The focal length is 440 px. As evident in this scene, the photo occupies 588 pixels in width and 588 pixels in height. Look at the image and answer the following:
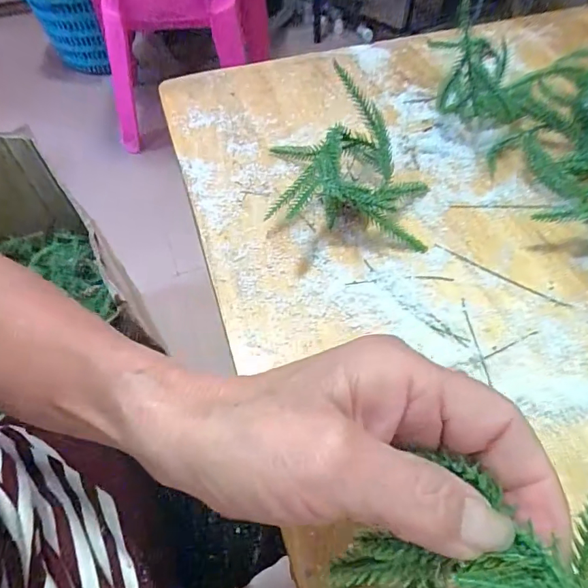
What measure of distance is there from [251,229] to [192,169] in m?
0.085

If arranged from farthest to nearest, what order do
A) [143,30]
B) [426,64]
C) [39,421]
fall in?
1. [143,30]
2. [426,64]
3. [39,421]

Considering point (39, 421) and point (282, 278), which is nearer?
point (39, 421)

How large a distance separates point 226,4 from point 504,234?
4.697 ft

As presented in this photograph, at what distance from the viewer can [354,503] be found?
0.380 feet

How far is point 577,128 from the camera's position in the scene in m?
0.364

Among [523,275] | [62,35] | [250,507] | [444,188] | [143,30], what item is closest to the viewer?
[250,507]

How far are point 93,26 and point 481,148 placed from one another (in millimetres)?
1859

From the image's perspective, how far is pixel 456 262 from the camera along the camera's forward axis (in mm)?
308

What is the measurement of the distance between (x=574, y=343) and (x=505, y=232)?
0.094 metres

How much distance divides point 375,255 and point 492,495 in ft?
0.647

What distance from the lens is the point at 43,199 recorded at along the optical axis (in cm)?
84.3

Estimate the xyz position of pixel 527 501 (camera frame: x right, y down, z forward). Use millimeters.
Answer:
(70, 62, 132)

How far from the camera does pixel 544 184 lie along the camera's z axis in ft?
1.153

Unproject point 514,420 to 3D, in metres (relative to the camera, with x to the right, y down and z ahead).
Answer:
(0.067, 0.038, 0.135)

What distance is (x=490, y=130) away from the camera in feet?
1.273

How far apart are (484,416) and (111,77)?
2.122 m

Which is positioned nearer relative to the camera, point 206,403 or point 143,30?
point 206,403

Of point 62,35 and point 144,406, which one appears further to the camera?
point 62,35

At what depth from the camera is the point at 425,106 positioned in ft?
1.362

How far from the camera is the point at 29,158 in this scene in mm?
786

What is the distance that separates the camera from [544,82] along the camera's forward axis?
0.400m

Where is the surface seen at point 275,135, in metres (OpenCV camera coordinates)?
(-0.016, -0.140, 0.389)
